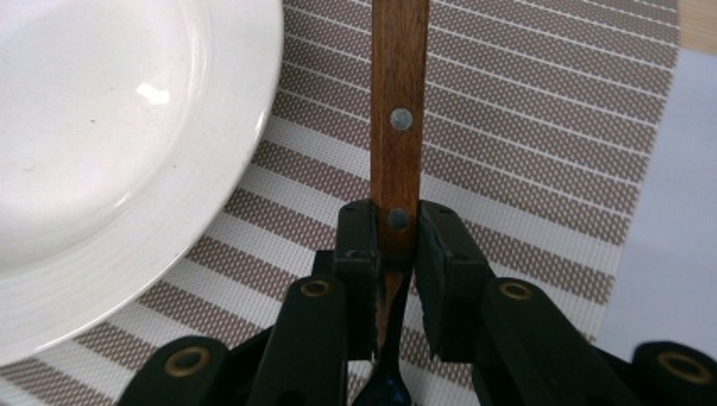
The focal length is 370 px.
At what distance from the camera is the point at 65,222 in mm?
147

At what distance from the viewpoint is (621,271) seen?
0.14 meters

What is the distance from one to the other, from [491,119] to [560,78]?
0.04m

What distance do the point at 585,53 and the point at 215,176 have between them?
0.520 feet

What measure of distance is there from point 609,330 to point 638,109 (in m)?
0.09

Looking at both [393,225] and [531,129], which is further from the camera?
[531,129]

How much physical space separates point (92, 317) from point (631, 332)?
18.1cm

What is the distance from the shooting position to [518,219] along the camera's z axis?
142mm

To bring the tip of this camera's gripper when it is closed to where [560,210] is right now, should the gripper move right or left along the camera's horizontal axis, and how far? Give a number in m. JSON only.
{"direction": "right", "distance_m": 0.070}

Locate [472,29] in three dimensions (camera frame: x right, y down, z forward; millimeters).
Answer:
(51, -77, 163)

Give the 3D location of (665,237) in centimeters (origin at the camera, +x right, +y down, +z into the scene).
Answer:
(11.5, 1.3, 13.6)

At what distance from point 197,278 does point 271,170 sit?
53mm

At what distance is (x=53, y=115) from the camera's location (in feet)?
0.53

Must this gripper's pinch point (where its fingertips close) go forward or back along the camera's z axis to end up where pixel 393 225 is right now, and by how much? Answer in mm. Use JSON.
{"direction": "back", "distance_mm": 21}

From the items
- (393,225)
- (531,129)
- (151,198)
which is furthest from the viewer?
(531,129)

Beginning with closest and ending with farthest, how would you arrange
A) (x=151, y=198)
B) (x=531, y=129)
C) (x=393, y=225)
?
(x=393, y=225) < (x=151, y=198) < (x=531, y=129)

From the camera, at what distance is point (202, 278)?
0.483 feet

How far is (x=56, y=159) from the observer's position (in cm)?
15.7

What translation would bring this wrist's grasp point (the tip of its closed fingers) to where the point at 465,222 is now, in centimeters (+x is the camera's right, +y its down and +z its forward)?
(3.3, 0.1, 3.1)

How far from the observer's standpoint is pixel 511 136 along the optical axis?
0.492 ft

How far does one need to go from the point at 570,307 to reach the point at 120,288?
154mm

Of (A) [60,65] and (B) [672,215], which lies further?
(A) [60,65]

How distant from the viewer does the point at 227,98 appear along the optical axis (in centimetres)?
13.0

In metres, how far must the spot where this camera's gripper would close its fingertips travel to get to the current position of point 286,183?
0.06

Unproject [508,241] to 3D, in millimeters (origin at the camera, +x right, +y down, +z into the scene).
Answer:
(58, 15, 141)

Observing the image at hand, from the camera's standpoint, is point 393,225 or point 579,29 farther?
point 579,29

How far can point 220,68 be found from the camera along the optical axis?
0.14m
